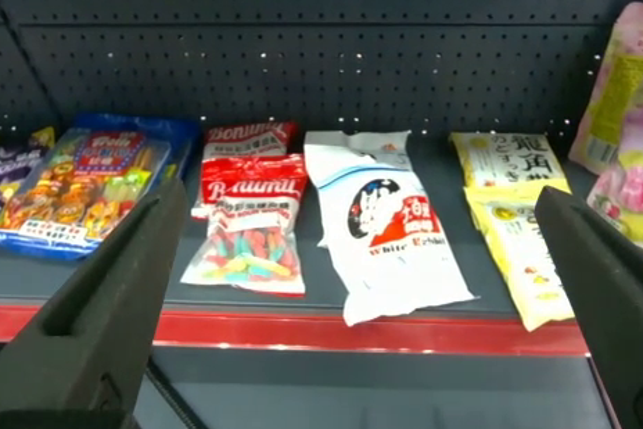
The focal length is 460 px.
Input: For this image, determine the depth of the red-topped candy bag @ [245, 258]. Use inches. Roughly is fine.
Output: 18 in.
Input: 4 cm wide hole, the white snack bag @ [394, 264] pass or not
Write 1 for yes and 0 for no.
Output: 0
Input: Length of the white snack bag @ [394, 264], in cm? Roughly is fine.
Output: 16 cm.
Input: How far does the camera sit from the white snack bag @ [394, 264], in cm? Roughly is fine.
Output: 42 cm.
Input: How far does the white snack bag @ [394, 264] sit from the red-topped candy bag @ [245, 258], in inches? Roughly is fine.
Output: 6 in.
